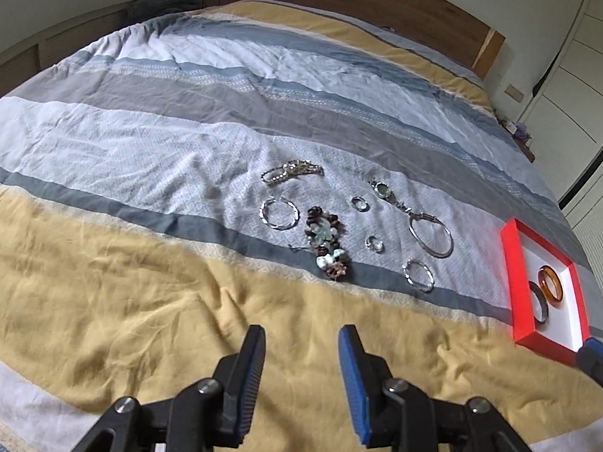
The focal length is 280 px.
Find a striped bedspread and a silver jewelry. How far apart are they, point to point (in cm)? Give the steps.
Striped bedspread: pixel (108, 257), depth ≈ 20.3 cm
Silver jewelry: pixel (266, 203), depth ≈ 28.4 cm
Offset across the image ≈ 14.3 cm
Depth offset = 28.4 − 20.3 = 8.1 cm
Straight-line distance = √(offset across the image² + depth offset²) = √(14.3² + 8.1²) = 16.4 cm
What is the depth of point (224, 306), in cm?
21.1
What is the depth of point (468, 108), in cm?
94.6
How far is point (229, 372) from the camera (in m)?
0.085
